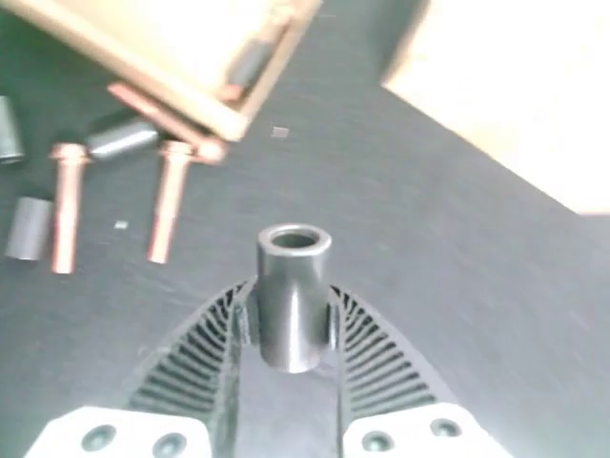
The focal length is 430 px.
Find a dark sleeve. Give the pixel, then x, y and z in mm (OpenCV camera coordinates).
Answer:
(291, 291), at (-6, 15, 105)

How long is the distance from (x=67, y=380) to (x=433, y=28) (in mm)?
302

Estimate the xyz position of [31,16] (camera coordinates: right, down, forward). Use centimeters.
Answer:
(-16.3, -12.1, 24.4)

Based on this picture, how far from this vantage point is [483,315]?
1.076ft

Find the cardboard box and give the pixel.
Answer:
(204, 92)

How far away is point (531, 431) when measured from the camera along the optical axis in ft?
1.103

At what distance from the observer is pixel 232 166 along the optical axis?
0.281 m

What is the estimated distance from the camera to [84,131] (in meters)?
0.259

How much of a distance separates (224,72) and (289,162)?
0.071 metres

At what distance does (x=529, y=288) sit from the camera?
1.113ft

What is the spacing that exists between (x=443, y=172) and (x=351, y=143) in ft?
0.246

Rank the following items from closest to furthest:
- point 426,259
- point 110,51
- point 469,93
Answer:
point 110,51 → point 469,93 → point 426,259

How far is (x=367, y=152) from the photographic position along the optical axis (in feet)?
1.004

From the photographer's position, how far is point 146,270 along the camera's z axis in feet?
0.875

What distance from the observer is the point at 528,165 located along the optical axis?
318mm

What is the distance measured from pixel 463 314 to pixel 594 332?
0.408ft

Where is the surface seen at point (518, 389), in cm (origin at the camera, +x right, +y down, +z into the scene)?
(15.6, 12.4, 33.4)

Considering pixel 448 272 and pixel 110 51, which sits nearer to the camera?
pixel 110 51

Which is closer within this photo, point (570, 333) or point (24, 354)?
point (24, 354)
